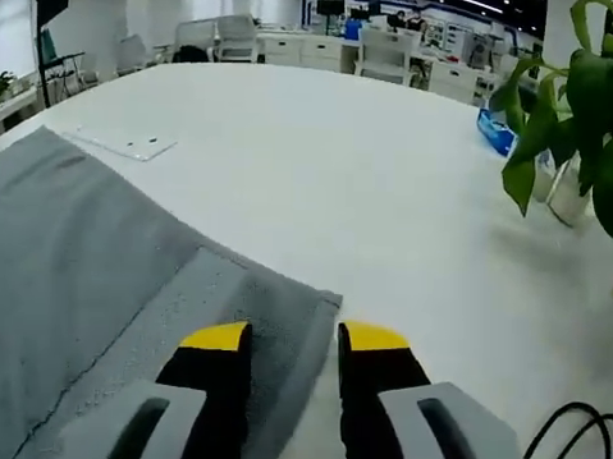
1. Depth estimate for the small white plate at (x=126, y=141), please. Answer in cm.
29.4 centimetres
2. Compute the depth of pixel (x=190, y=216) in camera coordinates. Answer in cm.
19.8 centimetres
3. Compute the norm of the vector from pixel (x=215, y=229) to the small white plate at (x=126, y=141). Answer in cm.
23.7 centimetres
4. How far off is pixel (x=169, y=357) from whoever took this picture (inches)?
4.5 inches
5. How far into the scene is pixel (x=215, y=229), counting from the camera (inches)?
7.5 inches
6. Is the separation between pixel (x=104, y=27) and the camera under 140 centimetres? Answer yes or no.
No
